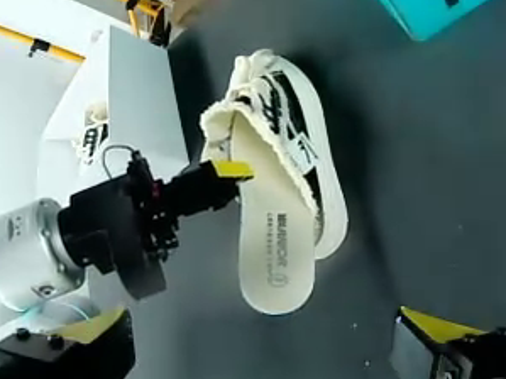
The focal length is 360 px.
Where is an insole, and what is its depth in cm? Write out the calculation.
Position in the image: (275, 215)
Edges: (241, 215), (311, 210)
Size in pixels = √((311 − 241)² + (215 − 210)²) = 70 px
True size ≈ 6.4 cm
Distance from the camera = focal length × true size ÷ size in pixels = 360 × 6.4 ÷ 70 = 32.9 cm
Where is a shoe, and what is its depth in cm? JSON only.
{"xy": [268, 122], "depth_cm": 33.1}
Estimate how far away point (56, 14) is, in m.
1.70
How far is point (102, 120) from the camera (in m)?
0.63
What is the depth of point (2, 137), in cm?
138.1
